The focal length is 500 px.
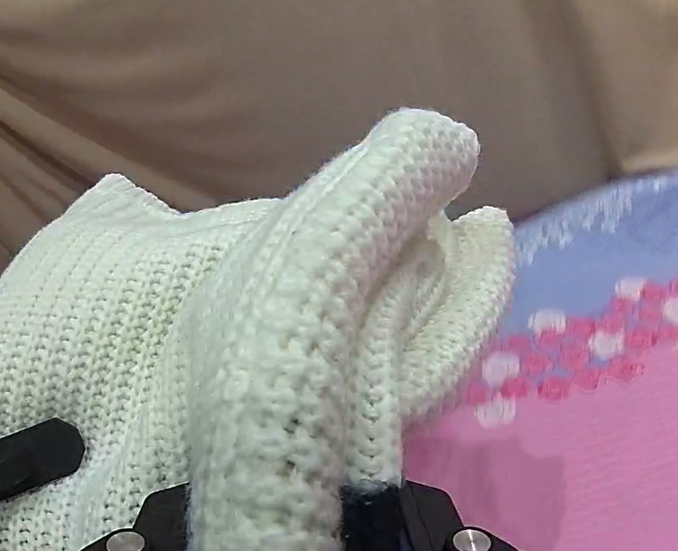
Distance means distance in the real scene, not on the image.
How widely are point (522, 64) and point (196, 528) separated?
0.660m

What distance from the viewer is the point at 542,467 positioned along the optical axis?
1.084 feet

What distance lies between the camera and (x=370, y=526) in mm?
81

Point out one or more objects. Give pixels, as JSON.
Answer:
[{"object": "sweater", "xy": [163, 348]}]

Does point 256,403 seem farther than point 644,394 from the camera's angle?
No

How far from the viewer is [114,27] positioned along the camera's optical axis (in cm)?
59.9

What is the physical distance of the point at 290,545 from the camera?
71mm

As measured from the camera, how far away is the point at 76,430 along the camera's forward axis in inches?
4.87

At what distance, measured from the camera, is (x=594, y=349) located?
16.41 inches

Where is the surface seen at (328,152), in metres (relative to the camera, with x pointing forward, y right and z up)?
(0.668, -0.012, 0.168)

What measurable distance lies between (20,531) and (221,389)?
89 mm

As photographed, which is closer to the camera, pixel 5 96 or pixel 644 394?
pixel 644 394

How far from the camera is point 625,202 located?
1.786 ft

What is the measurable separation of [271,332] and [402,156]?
53 mm

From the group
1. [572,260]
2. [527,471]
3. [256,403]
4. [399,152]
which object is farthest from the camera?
[572,260]

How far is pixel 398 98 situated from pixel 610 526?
0.542 m

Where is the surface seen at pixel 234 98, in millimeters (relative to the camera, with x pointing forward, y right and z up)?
(641, -137, 244)

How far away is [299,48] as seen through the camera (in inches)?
23.72
